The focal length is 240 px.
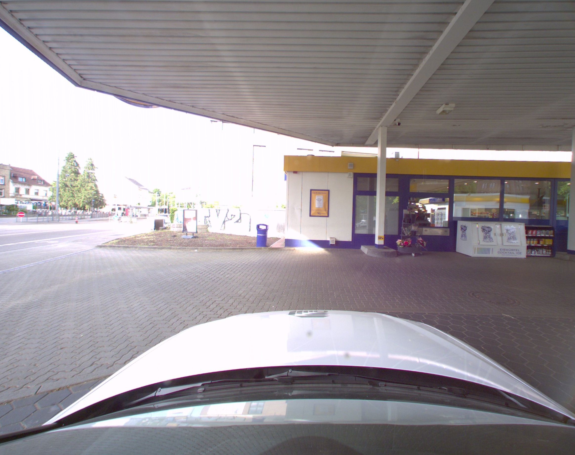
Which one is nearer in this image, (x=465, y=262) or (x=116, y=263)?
(x=465, y=262)

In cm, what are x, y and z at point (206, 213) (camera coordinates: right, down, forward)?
(-632, -111, 1953)

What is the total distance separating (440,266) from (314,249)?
424cm

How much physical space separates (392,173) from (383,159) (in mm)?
1041

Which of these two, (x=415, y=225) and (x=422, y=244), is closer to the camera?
(x=422, y=244)

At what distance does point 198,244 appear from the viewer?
10.6 m

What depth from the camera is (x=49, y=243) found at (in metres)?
14.2

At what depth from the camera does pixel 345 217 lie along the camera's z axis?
9.17m

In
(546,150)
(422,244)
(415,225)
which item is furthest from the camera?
(546,150)

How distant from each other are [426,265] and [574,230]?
6065mm

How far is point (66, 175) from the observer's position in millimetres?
68154

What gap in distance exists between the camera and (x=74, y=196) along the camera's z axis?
215ft

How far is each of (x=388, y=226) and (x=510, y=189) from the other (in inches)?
317

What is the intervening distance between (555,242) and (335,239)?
8.31 m

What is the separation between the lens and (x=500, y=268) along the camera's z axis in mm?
6364

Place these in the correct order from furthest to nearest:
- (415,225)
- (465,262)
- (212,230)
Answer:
(212,230)
(415,225)
(465,262)

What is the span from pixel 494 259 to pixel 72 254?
15.5 metres

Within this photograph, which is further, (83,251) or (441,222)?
(83,251)

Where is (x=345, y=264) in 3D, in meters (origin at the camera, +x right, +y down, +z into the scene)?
(1.73, 1.04, 6.92)

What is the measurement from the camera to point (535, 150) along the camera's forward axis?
9.59 m

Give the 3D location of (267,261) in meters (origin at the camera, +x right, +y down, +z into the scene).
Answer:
(-0.59, 1.00, 7.45)

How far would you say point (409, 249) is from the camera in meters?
7.83

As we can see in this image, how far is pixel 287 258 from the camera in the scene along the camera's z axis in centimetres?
775
